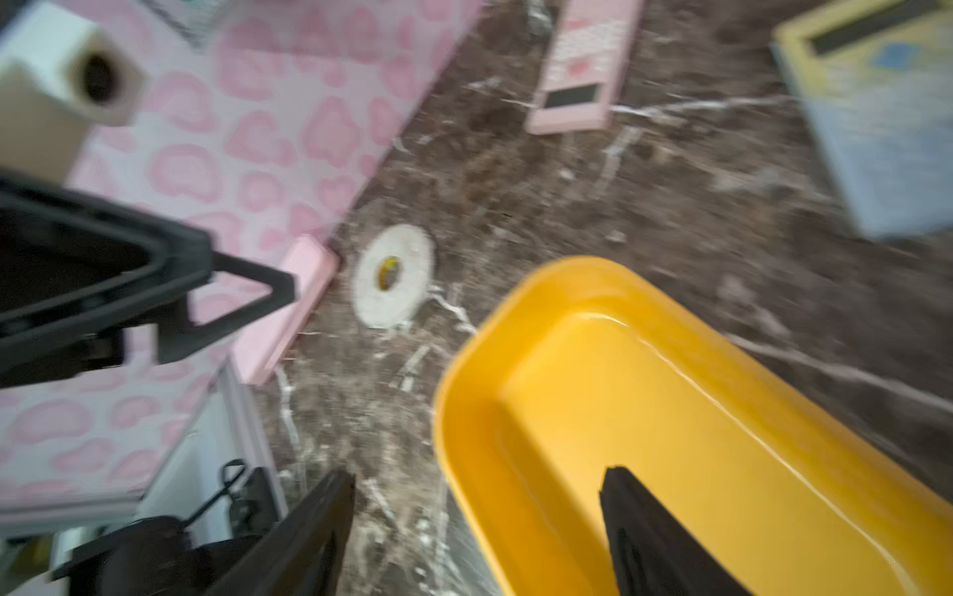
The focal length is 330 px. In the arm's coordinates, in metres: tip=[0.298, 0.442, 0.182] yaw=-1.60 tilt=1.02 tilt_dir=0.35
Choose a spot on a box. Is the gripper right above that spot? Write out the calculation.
Box: pixel (671, 412)
Going straight down, the gripper lands at: (601, 480)
Gap right in the picture ≈ 0.049 m
Gap up in the picture ≈ 0.038 m
Picture right, in the arm's axes = (cos(yaw), sin(yaw)) = (cos(-1.60), sin(-1.60)) = (-0.029, -1.000)
Picture up, in the arm's axes = (-sin(yaw), cos(yaw)) = (1.000, -0.029)
Move = gap right × picture right + gap up × picture up = 0.049 × (-0.029, -1.000) + 0.038 × (1.000, -0.029) = (0.037, -0.050) m
New position = tip + move = (0.298, 0.442) + (0.037, -0.050) = (0.335, 0.392) m
Length of the move = √(0.037² + (-0.050)²) = 0.062 m
Lined up (within 0.02 m)? 0.062 ≥ 0.02, so no
